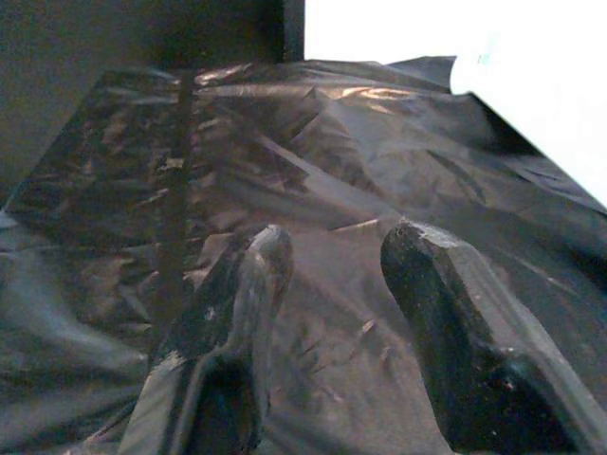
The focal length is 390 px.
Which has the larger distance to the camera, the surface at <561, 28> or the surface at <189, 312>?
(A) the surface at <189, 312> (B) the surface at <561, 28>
B
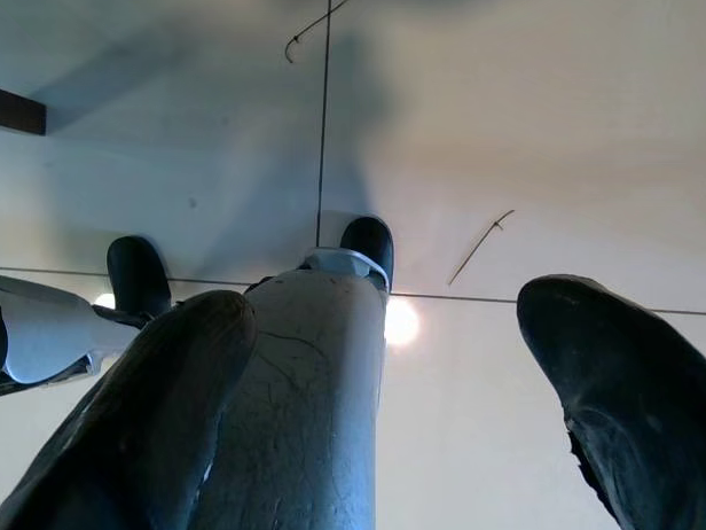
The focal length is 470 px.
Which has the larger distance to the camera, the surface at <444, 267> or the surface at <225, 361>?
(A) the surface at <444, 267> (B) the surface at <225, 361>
A
